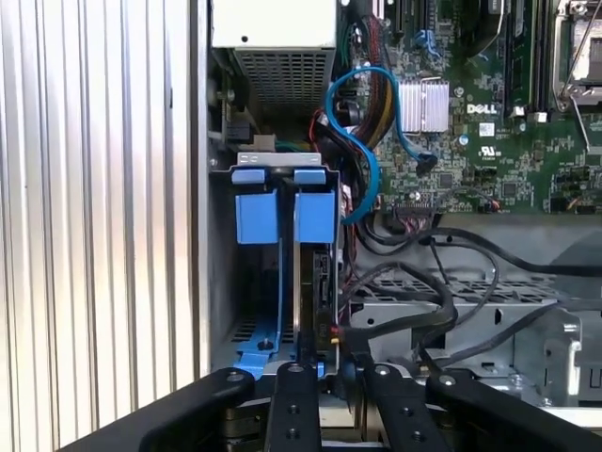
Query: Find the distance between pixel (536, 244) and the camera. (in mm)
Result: 344 mm.
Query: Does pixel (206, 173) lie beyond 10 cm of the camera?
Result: Yes.
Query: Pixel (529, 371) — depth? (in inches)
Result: 9.3 in.
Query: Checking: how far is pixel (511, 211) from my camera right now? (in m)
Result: 0.332 m.
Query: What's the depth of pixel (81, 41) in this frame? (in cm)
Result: 34.5 cm.
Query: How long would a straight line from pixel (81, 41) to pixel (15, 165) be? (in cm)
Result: 13.4 cm.
